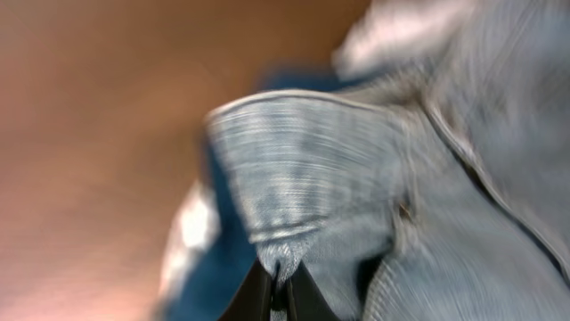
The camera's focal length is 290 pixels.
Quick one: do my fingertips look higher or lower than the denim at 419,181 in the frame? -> The fingertips are lower in the frame.
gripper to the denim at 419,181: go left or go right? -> Right for the denim at 419,181.
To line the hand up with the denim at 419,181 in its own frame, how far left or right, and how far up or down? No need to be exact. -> It's 5 inches to the right and 2 inches down.
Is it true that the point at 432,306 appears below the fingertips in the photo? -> Yes.
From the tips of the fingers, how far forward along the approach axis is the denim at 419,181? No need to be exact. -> That'd be 6 inches.
